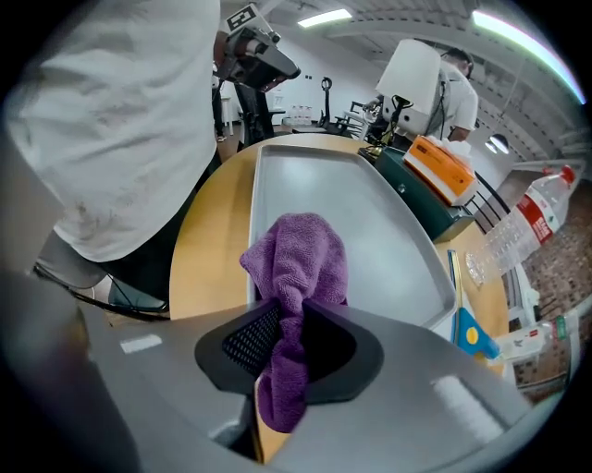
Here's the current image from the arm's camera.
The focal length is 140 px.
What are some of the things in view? A cloth, a metal tray, a tissue box, plastic bottles, a lamp and people
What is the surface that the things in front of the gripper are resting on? A light wooden table
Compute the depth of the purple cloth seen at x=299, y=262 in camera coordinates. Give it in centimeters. That's 11.1cm.
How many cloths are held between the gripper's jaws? The gripper is holding one cloth.
